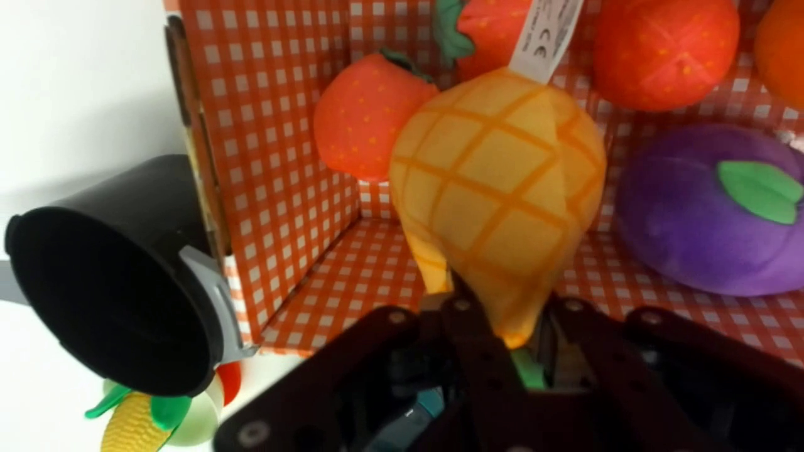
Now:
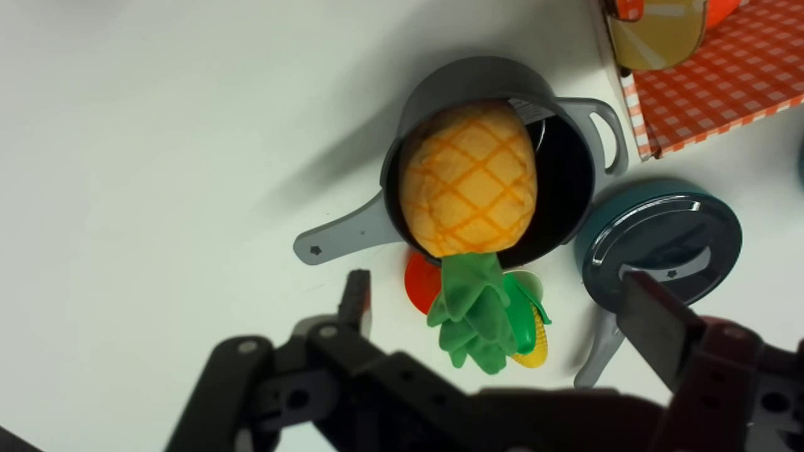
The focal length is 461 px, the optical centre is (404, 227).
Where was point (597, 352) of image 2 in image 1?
out of view
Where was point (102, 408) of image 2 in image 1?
out of view
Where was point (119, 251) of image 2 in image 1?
out of view
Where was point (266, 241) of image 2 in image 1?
out of view
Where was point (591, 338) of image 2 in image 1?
out of view
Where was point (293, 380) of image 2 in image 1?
on the gripper
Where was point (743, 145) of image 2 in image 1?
hidden
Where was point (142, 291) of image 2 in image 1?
out of view
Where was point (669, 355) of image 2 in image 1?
on the gripper
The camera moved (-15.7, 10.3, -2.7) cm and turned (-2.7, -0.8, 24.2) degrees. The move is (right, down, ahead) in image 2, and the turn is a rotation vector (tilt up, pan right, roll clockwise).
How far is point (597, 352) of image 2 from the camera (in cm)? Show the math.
Match in image 1: out of view, so can't triangulate
Estimated depth ≈ 40.5 cm
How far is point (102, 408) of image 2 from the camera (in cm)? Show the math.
Match in image 1: out of view, so can't triangulate
Estimated depth ≈ 47.2 cm
